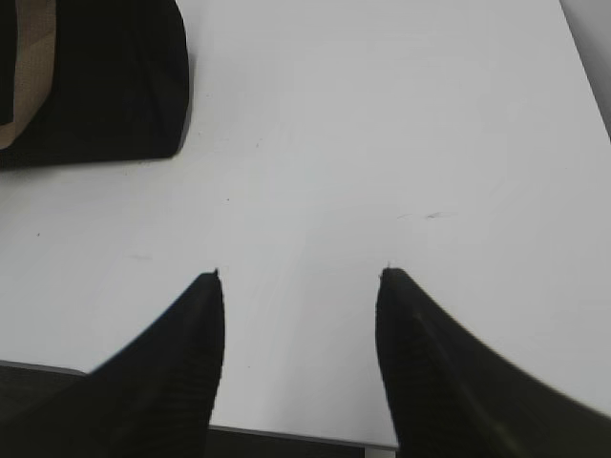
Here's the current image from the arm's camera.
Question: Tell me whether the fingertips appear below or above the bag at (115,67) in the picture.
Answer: Below

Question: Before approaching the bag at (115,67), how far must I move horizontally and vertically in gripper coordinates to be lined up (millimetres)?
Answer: Left 135 mm / up 26 mm

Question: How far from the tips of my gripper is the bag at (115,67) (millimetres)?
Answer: About 303 mm

